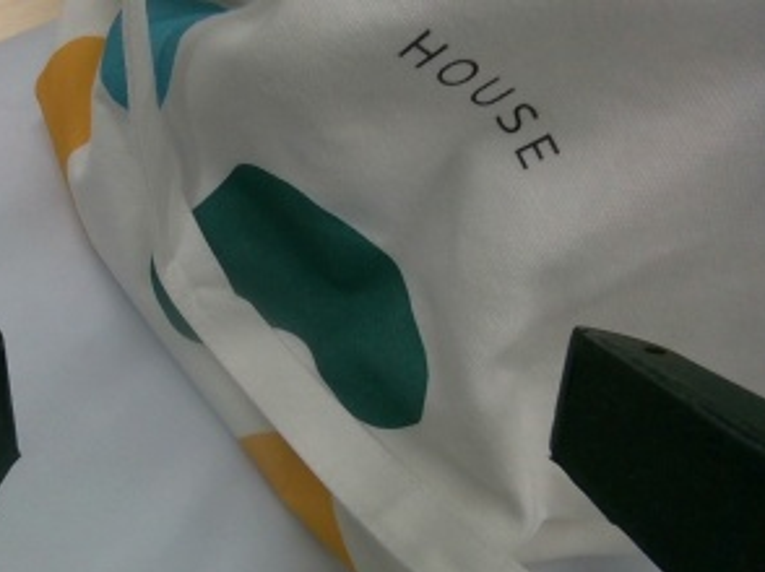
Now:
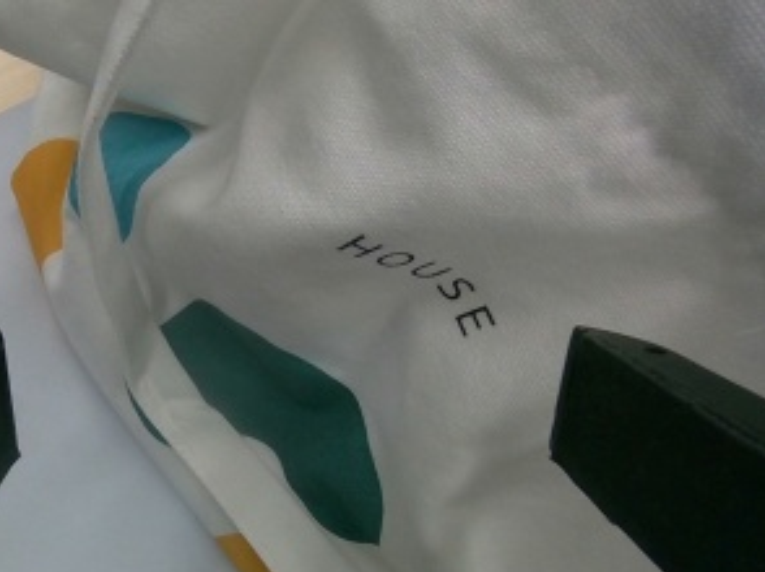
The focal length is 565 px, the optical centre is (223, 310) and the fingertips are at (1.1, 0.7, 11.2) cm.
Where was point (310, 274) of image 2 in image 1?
[364, 99]
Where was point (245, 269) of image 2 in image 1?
[295, 99]
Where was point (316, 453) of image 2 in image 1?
[353, 335]
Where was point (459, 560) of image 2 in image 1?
[509, 420]
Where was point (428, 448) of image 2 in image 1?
[482, 295]
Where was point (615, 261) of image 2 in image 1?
[703, 49]
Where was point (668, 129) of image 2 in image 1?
out of view
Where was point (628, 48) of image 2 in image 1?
out of view
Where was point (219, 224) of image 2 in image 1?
[270, 44]
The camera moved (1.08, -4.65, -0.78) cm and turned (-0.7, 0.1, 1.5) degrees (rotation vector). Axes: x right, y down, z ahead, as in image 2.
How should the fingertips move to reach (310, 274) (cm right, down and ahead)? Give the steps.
Match in image 1: (364, 99)
Lens distortion: small
With the camera's turn undone = (364, 99) rotated by (0.7, -0.1, -1.5) degrees = (358, 88)
Shift in y = 88 - 274 = -186 px
Pixels from centre = 88 - 310 = -222 px
Depth = (focal length × move down - pixels from centre × move ahead) / shift = (565 × (-4.65) - (-222) × (-0.78)) / (-186) = (-2627.25 - 173.16) / (-186) = -2800.41 / (-186) = 15.1 cm
Right of the camera = (x - centre x) × depth / focal length = (310 - 223) × 15.1 / 565 = 2.3 cm
Down from the camera = (y - centre y) × depth / focal length = (274 - 310) × 15.1 / 565 = -1.0 cm
Offset = (right, down, depth) - fingertips = (2.3, -1.0, 15.1) - (1.1, 0.7, 11.2) = (1.2, -1.7, 3.9) cm
Would the fingertips close on that exact spot? no
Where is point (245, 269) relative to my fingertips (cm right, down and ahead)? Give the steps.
Match in image 1: (295, 99)
Lens distortion: small
With the camera's turn undone = (295, 99) rotated by (0.7, -0.1, -1.5) degrees = (289, 89)
Shift in y = 89 - 269 = -180 px
Pixels from centre = 89 - 310 = -221 px
Depth = (focal length × move down - pixels from centre × move ahead) / shift = (565 × (-4.65) - (-221) × (-0.78)) / (-180) = (-2627.25 - 172.38) / (-180) = -2799.63 / (-180) = 15.6 cm
Right of the camera = (x - centre x) × depth / focal length = (245 - 223) × 15.6 / 565 = 0.6 cm
Down from the camera = (y - centre y) × depth / focal length = (269 - 310) × 15.6 / 565 = -1.1 cm
Offset = (right, down, depth) - fingertips = (0.6, -1.1, 15.6) - (1.1, 0.7, 11.2) = (-0.5, -1.8, 4.4) cm
Would the fingertips close on that exact spot? no
